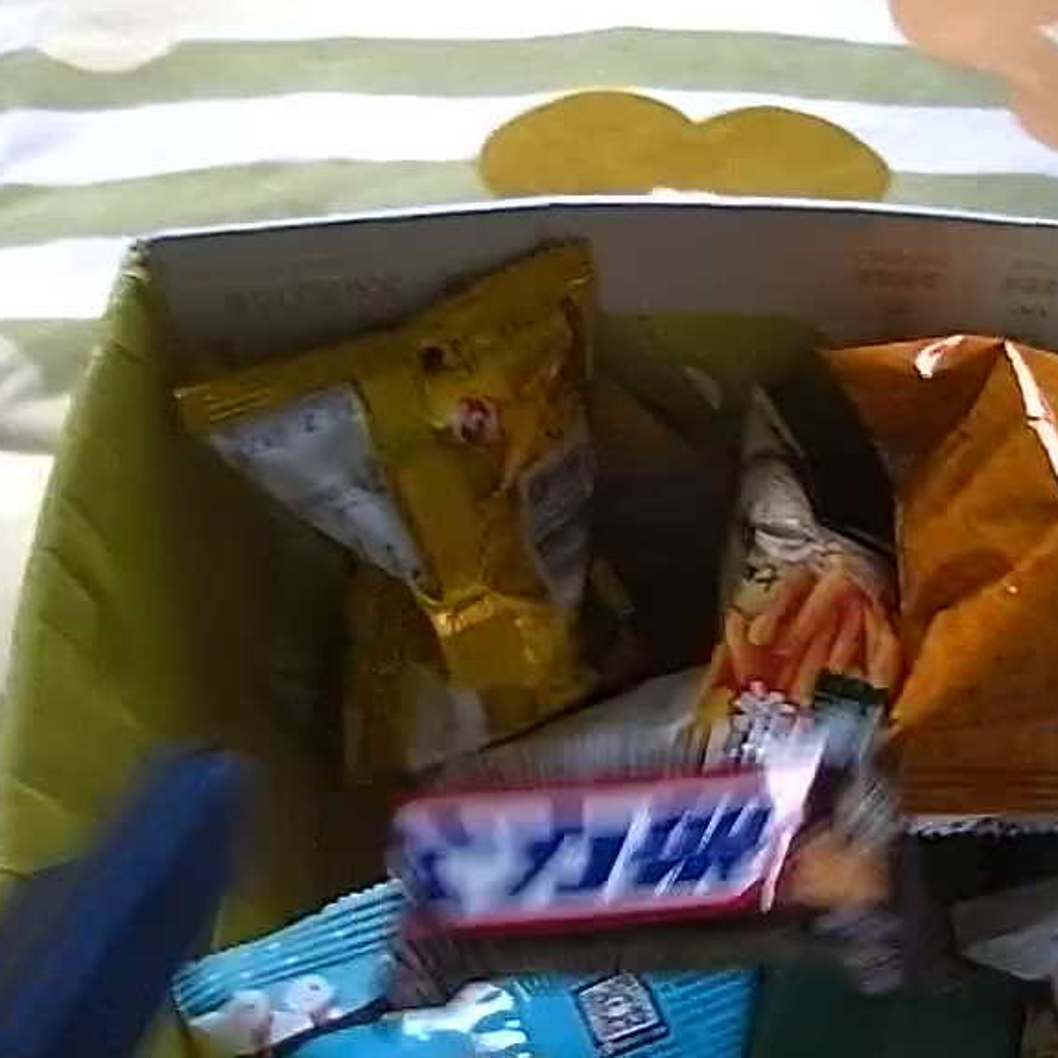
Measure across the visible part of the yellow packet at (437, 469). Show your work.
True span ~ 9.1 cm
Edge pixels: (384, 330), (533, 719)
Span in pixels = sqrt((533 - 384)**2 + (719 - 330)**2) = 417 px
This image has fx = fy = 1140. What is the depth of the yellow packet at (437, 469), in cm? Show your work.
Depth = focal length * true span / span in pixels = 1140 * 9.1 / 417 = 24.9 cm
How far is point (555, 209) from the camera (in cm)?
23.2
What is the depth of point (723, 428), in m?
0.275
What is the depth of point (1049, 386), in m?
0.205
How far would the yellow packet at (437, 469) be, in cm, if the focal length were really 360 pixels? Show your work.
Depth = focal length * true span / span in pixels = 360 * 9.1 / 417 = 7.9 cm
